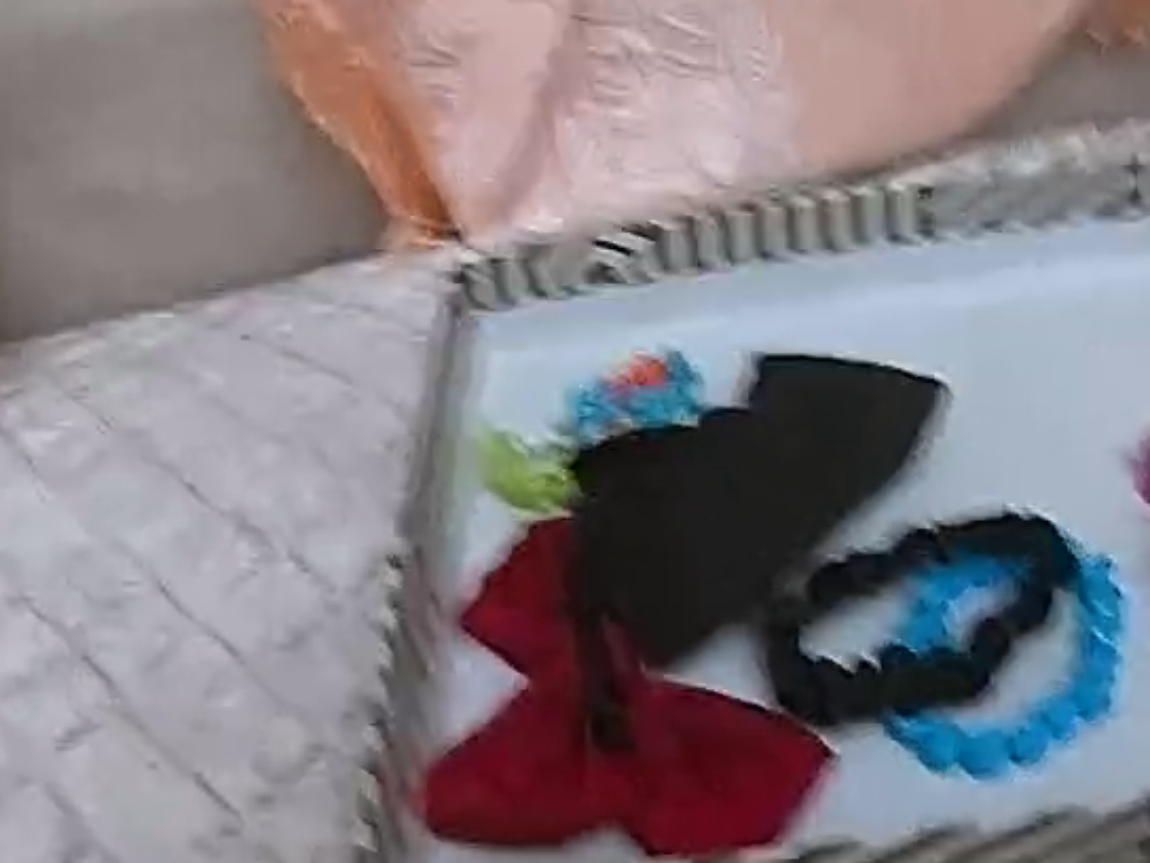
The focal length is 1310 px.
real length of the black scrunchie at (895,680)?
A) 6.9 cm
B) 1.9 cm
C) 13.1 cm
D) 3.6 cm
A
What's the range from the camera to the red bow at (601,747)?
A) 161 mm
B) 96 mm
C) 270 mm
C
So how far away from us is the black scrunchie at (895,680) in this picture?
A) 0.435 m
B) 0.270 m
B
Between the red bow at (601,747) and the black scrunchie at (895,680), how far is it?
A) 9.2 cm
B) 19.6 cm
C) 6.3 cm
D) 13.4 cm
C
